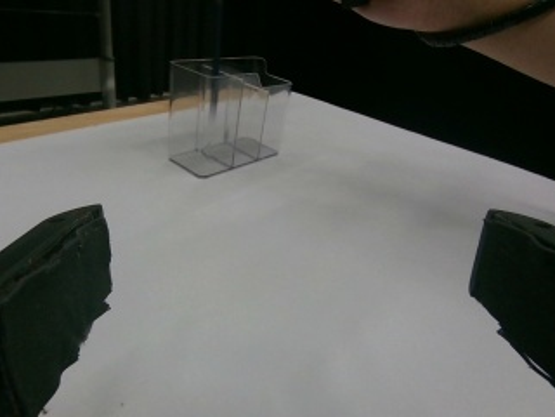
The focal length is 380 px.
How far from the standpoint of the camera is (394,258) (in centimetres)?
31.9

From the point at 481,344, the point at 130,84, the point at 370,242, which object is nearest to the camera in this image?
the point at 481,344

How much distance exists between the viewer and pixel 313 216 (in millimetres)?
354

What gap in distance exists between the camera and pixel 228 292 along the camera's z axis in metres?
0.250

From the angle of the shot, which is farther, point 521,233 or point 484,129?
point 484,129

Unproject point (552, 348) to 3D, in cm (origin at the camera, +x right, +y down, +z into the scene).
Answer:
(5.0, 2.6, 7.1)

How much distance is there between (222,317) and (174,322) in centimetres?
3.0

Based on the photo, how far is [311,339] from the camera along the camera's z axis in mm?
229

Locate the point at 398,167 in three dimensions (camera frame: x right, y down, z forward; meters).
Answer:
(0.155, -0.053, 0.496)

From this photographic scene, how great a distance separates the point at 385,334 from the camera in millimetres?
244

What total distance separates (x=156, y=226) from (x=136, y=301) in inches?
3.23

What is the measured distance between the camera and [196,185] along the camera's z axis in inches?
14.47

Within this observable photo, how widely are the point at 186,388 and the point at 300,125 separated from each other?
0.450m

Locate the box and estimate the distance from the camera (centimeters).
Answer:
(229, 113), 36.5 centimeters

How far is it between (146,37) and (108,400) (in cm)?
240.8

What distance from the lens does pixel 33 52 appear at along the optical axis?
170.4 cm

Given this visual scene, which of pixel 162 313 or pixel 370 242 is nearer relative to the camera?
pixel 162 313

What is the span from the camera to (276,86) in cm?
40.5
